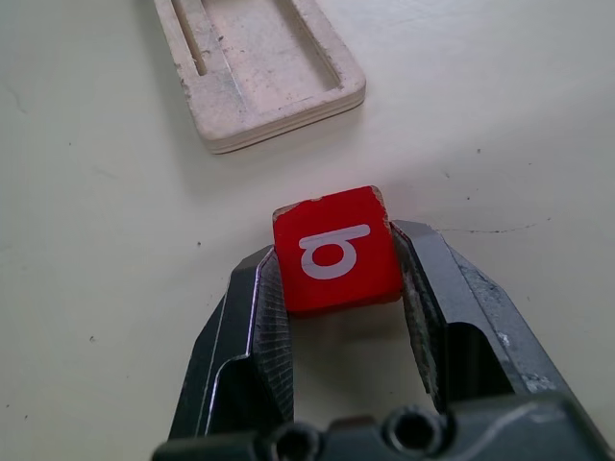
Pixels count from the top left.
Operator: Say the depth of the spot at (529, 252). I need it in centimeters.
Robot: 10.9 cm from the camera.
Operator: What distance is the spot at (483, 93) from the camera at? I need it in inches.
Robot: Estimated at 5.3 in.
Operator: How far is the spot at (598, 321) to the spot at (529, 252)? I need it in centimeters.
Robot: 2.4 cm
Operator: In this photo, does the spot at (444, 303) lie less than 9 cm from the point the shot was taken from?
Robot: Yes.
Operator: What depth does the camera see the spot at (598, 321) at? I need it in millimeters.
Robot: I'd say 100 mm.
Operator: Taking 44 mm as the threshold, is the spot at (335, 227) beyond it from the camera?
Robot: Yes.
